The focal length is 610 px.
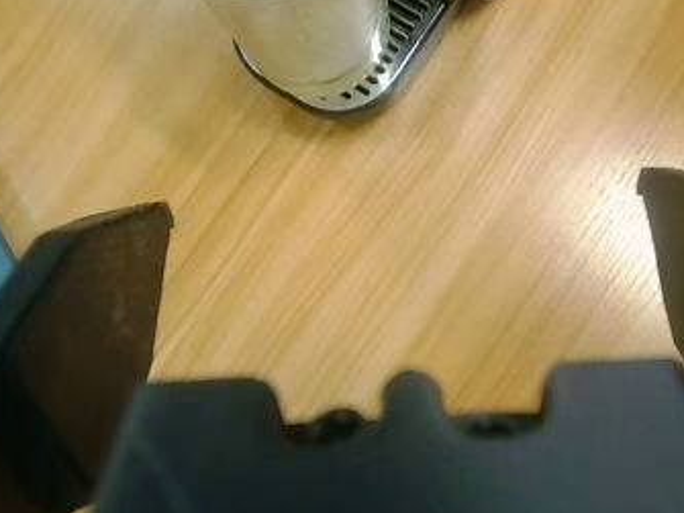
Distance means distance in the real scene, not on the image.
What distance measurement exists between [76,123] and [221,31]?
8.6 cm

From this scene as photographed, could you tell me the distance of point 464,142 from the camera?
0.285 m

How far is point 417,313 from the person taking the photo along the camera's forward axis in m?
0.276

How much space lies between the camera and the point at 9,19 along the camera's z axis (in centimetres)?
33.3

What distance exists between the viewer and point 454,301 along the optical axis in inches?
10.79

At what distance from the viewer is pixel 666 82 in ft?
0.894

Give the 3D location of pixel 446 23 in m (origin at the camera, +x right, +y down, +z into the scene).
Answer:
(0.049, -0.109, 0.278)

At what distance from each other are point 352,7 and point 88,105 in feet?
0.537

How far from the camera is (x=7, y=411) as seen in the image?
80 mm

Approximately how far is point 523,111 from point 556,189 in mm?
41

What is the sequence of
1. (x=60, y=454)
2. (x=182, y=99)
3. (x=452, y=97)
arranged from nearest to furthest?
(x=60, y=454) < (x=452, y=97) < (x=182, y=99)

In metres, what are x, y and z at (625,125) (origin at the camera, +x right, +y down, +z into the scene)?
(0.134, -0.062, 0.273)

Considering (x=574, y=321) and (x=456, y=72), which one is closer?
(x=574, y=321)

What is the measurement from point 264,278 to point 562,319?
0.456 feet

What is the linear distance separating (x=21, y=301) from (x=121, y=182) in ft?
0.779

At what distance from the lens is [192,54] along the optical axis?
12.35 inches

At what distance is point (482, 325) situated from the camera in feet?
0.887

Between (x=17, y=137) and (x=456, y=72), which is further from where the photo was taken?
(x=17, y=137)

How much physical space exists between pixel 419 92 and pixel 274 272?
0.366ft

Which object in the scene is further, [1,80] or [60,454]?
[1,80]

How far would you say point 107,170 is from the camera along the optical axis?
311 mm

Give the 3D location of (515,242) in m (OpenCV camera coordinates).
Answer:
(0.080, -0.007, 0.274)

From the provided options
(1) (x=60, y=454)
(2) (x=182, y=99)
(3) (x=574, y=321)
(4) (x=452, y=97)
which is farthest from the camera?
(2) (x=182, y=99)
